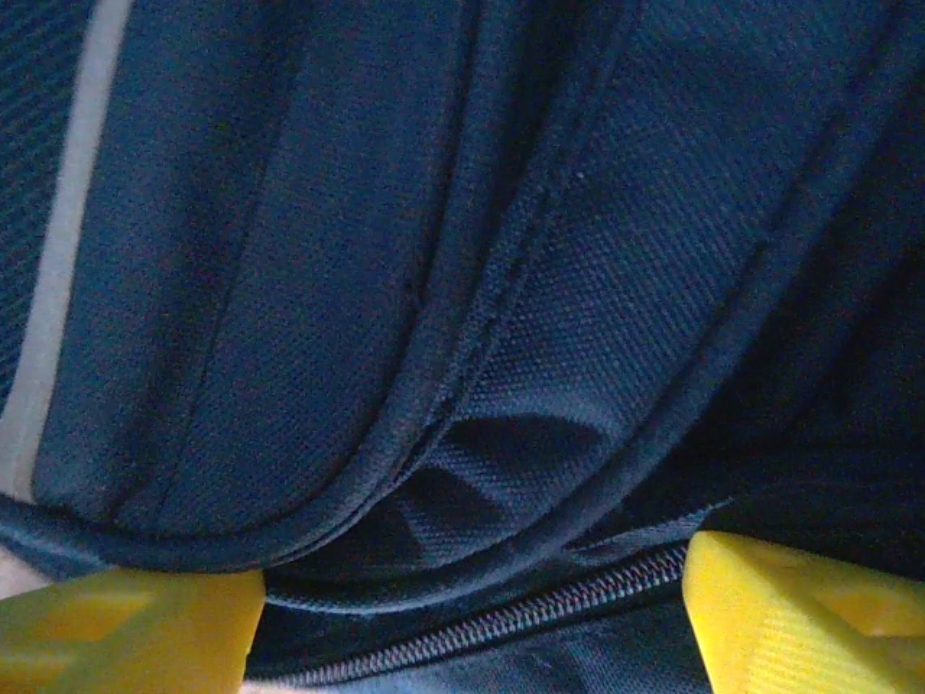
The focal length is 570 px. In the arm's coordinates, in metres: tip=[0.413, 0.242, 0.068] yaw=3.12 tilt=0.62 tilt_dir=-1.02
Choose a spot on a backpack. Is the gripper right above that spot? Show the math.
Backpack: pixel (419, 311)
Going straight down, the gripper lands at: (473, 563)
Gap right in the picture: about 0.000 m
Gap up in the picture: about 0.040 m
Picture right, in the arm's axes = (cos(yaw), sin(yaw)) = (cos(3.12), sin(3.12)) = (-1.000, 0.022)
Picture up, in the arm's axes = (-sin(yaw), cos(yaw)) = (-0.022, -1.000)
Move = gap right * picture right + gap up * picture up = 0.000 * (-1.000, 0.022) + 0.040 * (-0.022, -1.000) = (-0.001, -0.040) m
Target = tip + move = (0.413, 0.242) + (-0.001, -0.040) = (0.412, 0.202) m
Length of the move = sqrt((-0.001)^2 + (-0.040)^2) = 0.040 m
Lined up (within 0.02 m)? 0.040 >= 0.02, so no
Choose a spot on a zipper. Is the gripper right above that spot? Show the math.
Zipper: pixel (617, 586)
Going straight down, the gripper lands at: (473, 563)
Gap right in the picture: about 0.022 m
Gap up in the picture: about -0.004 m
Picture right, in the arm's axes = (cos(yaw), sin(yaw)) = (cos(3.12), sin(3.12)) = (-1.000, 0.022)
Picture up, in the arm's axes = (-sin(yaw), cos(yaw)) = (-0.022, -1.000)
Move = gap right * picture right + gap up * picture up = 0.022 * (-1.000, 0.022) + (-0.004) * (-0.022, -1.000) = (-0.022, 0.004) m
Target = tip + move = (0.413, 0.242) + (-0.022, 0.004) = (0.391, 0.246) m
Length of the move = sqrt((-0.022)^2 + 0.004^2) = 0.022 m
Lined up (within 0.02 m)? 0.022 >= 0.02, so no
